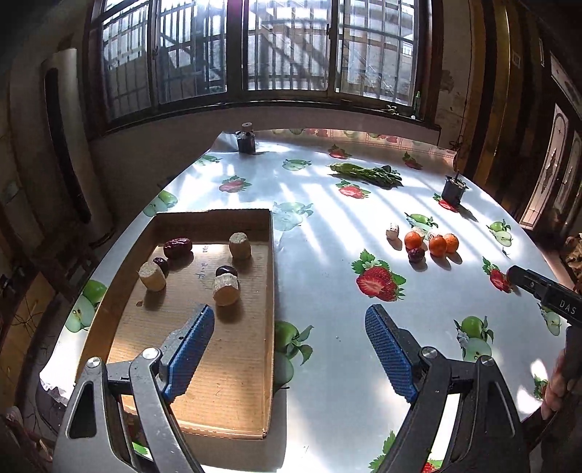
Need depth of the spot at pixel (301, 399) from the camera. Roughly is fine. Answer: 170 mm.
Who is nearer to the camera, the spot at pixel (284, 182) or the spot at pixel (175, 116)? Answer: The spot at pixel (284, 182).
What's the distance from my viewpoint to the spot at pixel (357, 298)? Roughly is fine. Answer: 260 mm.
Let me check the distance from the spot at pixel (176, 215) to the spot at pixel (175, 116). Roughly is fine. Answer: 1269 mm.
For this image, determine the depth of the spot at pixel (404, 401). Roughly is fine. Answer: 160 mm.
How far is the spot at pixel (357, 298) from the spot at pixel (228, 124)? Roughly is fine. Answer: 1325 mm.
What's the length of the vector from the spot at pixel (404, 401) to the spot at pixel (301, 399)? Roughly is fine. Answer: 105 mm.
